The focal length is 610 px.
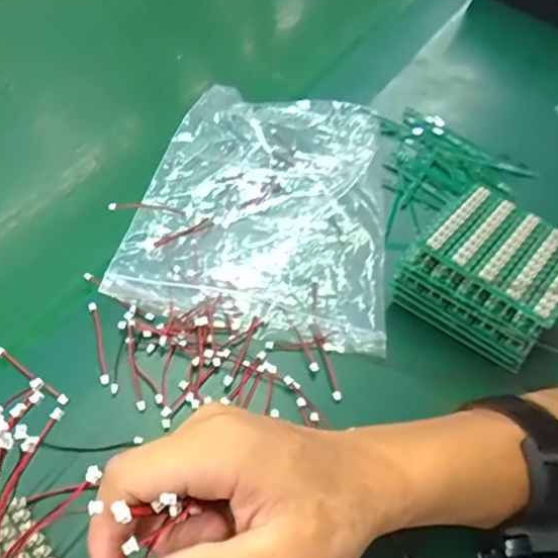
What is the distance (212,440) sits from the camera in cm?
21.5

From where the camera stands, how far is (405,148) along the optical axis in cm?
51.4

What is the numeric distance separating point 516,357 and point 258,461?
0.704ft

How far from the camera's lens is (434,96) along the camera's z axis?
1.899ft

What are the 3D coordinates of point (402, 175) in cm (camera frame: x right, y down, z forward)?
(9.8, -8.2, 49.1)

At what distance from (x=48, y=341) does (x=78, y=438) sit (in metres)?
0.071

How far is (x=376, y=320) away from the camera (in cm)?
39.1

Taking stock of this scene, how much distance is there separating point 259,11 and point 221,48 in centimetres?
10.6

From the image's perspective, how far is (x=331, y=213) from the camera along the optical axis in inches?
17.67

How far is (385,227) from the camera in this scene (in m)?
0.450

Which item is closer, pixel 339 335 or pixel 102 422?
pixel 102 422

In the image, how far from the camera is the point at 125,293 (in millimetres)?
364

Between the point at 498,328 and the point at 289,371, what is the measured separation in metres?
0.126

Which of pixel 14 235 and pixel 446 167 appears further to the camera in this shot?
pixel 446 167

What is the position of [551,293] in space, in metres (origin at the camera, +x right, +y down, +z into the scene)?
(0.176, 0.010, 0.405)

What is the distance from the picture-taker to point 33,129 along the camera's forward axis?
19.81 inches

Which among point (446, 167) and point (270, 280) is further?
point (446, 167)

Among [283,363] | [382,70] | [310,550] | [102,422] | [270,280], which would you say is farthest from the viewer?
[382,70]

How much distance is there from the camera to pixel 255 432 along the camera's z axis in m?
0.225

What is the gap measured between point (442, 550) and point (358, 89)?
65.6cm

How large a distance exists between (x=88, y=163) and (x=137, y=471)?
0.317 metres

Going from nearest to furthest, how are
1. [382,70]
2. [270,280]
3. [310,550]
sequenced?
[310,550], [270,280], [382,70]

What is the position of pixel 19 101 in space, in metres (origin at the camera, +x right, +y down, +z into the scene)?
(-0.223, -0.153, 0.519)
